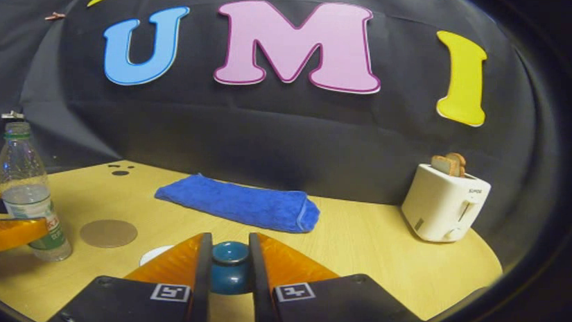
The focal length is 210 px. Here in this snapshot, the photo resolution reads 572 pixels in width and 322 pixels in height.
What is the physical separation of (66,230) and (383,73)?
0.729 meters

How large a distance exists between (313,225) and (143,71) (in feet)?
2.010

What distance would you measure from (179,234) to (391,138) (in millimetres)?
498

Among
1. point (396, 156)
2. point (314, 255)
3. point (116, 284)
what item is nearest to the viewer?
point (116, 284)

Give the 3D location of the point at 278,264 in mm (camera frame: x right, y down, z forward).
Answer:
(-1, 62, 100)

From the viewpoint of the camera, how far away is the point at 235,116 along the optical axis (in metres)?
0.481

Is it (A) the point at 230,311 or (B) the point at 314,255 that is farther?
(B) the point at 314,255

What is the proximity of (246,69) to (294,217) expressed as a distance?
1.213ft

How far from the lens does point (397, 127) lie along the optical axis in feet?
1.427

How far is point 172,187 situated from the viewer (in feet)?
1.477

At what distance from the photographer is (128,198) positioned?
367mm

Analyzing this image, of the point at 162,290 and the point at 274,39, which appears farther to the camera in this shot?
the point at 274,39

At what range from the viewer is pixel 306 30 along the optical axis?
374mm

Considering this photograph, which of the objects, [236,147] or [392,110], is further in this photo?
[236,147]

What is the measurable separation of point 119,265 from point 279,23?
1.939 feet

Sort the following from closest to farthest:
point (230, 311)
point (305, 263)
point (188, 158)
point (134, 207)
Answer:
point (305, 263) → point (230, 311) → point (134, 207) → point (188, 158)

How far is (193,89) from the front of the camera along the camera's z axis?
18.07 inches

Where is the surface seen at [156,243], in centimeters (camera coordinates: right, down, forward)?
(-18.7, 14.5, 24.8)

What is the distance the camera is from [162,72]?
1.435 ft

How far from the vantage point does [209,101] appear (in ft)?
1.543

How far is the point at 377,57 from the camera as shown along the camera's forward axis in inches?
14.85

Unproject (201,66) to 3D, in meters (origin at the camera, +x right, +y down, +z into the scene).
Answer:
(-0.188, -0.263, 0.430)
